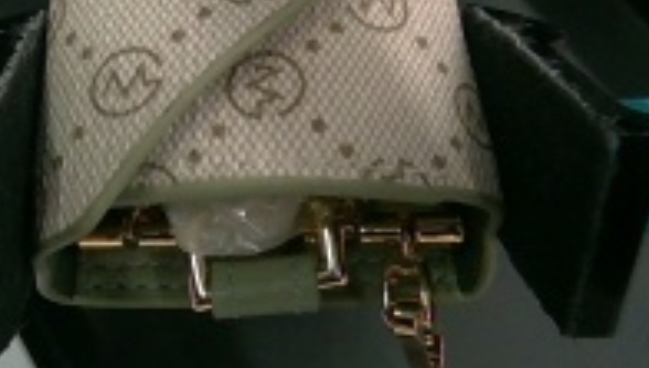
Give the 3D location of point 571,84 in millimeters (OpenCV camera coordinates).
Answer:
(27, -11, 84)

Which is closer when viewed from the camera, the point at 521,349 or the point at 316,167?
the point at 316,167

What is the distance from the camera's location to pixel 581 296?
87mm

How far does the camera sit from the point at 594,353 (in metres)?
0.15

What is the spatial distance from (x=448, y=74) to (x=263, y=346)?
0.07 metres

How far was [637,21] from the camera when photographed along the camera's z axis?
17.0cm

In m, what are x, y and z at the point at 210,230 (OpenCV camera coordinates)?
(-0.014, 0.006, 0.089)

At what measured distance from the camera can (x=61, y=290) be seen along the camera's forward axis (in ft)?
0.31

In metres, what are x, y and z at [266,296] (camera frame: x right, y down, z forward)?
(-0.008, 0.014, 0.092)

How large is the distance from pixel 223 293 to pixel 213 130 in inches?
0.83

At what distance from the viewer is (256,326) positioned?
13.9 cm

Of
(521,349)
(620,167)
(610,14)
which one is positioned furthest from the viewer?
(610,14)

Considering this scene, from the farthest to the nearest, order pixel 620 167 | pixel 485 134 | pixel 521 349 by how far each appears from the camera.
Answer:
pixel 521 349
pixel 485 134
pixel 620 167

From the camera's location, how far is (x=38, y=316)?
0.13 m

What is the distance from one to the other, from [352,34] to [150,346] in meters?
0.07

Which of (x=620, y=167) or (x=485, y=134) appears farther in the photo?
(x=485, y=134)

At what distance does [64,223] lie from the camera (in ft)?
0.27

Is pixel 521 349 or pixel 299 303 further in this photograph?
pixel 521 349

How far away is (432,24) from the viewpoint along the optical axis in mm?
97

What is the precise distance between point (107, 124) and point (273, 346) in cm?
6.8

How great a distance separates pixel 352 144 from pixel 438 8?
0.97 inches

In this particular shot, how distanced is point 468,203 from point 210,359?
0.211ft

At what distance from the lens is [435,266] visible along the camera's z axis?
0.10 m
